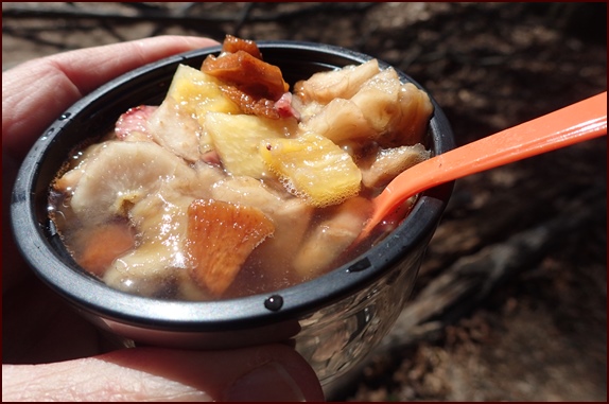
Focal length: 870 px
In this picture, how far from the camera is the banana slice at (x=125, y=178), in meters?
0.225 meters
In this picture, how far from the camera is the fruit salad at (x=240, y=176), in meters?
0.223 meters
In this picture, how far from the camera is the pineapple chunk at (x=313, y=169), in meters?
0.216 meters
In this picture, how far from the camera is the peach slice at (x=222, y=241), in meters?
0.203 meters
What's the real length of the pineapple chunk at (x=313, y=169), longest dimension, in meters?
0.027 meters
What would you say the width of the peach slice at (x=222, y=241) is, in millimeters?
21 millimeters
